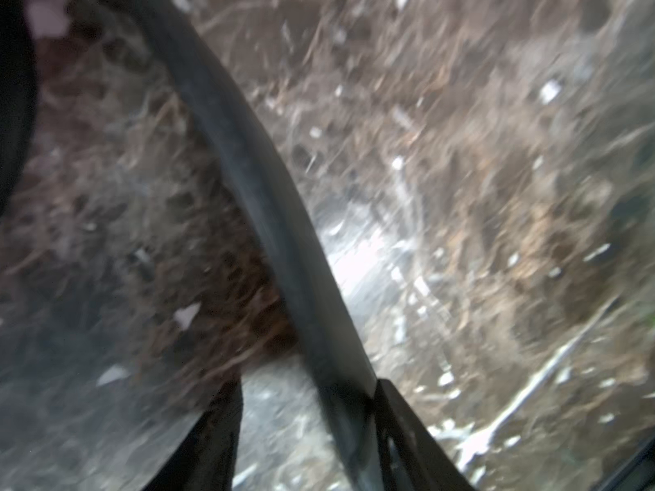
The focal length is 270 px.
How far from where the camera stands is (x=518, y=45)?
0.098 metres

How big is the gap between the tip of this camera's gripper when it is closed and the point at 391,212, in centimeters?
6.6

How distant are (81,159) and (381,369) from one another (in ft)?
0.390

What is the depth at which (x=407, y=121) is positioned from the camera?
3.62 inches

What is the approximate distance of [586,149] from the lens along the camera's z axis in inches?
4.75

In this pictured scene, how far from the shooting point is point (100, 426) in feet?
0.274

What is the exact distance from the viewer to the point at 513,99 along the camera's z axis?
0.103 metres

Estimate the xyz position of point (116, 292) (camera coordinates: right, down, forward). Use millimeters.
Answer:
(-61, 13, 75)

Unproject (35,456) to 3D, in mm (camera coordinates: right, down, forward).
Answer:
(-90, 61, 79)

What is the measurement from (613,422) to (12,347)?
0.295 metres

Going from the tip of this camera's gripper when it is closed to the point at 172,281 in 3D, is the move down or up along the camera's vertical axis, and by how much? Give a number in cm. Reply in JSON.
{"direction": "up", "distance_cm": 3.8}

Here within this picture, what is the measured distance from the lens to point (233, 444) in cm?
7.0

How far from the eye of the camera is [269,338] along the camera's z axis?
95mm

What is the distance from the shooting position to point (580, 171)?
0.123 meters

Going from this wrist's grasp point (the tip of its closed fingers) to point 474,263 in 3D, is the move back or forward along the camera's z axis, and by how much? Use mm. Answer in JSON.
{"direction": "forward", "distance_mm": 21}

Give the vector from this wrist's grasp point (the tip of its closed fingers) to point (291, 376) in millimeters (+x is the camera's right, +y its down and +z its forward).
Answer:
(-6, -3, 5)

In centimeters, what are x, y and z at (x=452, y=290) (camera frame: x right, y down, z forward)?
(5.0, 1.7, 11.7)

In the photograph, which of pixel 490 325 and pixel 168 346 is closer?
pixel 168 346

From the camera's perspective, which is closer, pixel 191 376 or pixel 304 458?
pixel 191 376

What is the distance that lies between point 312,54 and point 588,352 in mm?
193

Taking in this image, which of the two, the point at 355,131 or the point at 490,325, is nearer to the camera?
the point at 355,131

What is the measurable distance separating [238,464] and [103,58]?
0.108 m

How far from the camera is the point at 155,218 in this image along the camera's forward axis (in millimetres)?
74

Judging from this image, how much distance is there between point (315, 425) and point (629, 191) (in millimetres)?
169

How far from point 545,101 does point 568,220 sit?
50 mm
